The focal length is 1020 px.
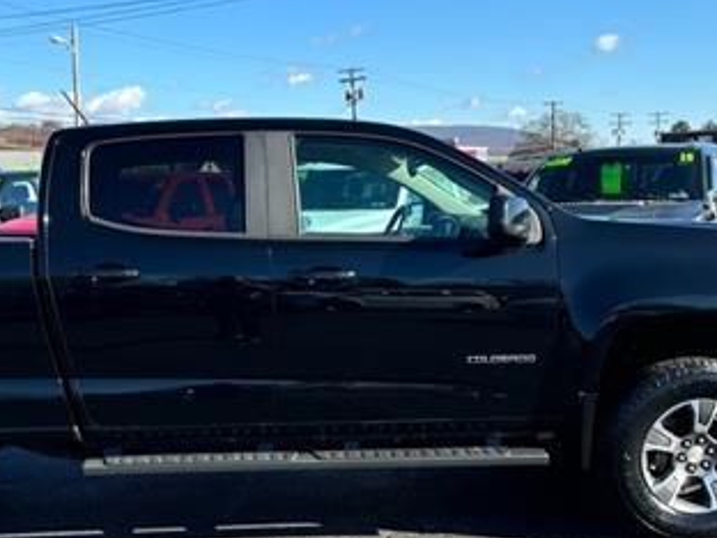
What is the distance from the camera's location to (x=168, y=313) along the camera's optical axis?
4.33m

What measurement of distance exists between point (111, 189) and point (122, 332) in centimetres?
64

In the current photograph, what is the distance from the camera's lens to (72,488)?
5.51 metres

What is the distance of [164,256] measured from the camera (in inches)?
171

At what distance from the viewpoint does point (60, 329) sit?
4259mm

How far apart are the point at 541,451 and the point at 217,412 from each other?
147 centimetres

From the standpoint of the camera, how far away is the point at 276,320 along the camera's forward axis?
4.38 m

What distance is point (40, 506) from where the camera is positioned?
16.9ft

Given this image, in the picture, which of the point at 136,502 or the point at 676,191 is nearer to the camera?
the point at 136,502

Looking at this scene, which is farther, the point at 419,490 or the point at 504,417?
the point at 419,490

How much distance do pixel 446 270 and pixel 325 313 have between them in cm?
56

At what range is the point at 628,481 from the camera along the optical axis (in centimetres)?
461

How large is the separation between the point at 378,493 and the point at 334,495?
0.78 feet

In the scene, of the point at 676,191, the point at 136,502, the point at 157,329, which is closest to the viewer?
the point at 157,329

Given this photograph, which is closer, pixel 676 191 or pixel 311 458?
pixel 311 458

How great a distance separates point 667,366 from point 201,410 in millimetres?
2068

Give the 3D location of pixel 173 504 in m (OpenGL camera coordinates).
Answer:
(-0.97, -1.24, -5.19)

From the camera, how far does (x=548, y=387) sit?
462 centimetres

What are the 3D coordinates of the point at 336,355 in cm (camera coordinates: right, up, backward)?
(-10, -38, -445)

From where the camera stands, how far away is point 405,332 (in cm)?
447

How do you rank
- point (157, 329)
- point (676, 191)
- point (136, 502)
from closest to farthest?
point (157, 329) → point (136, 502) → point (676, 191)

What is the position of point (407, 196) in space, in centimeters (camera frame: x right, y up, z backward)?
(21, 31, -463)

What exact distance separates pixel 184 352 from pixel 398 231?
1.08 metres
